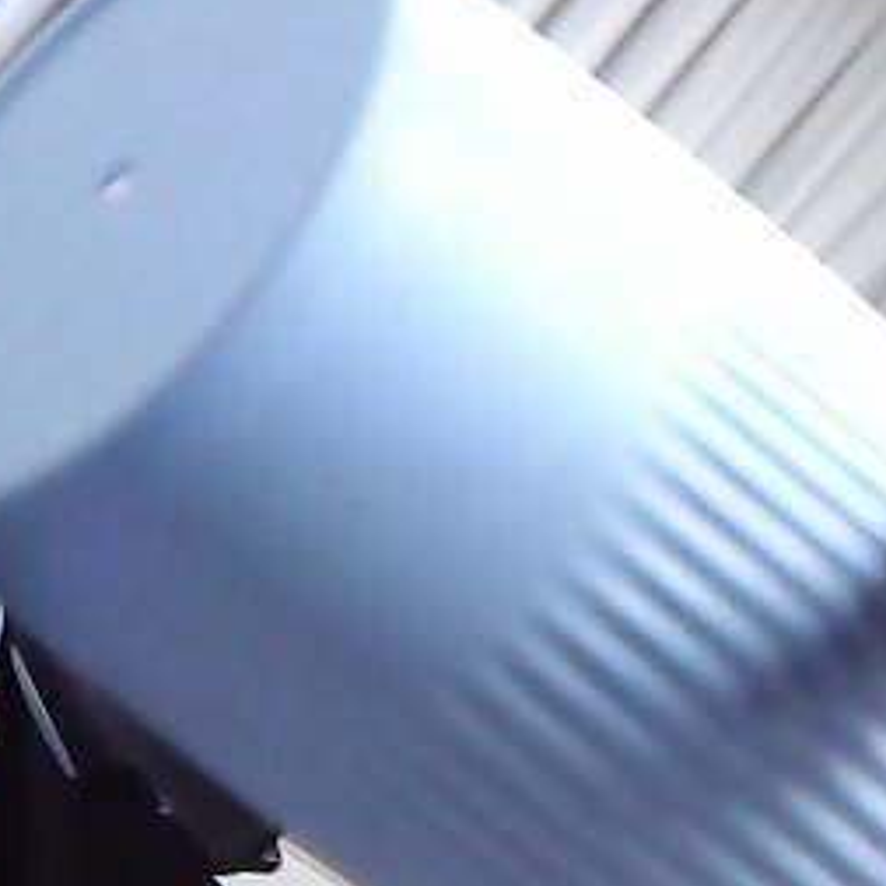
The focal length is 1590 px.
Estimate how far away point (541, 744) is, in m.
0.12
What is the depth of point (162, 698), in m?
0.13
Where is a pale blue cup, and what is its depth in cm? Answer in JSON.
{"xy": [386, 453], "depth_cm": 11.9}
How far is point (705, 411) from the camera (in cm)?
12.7
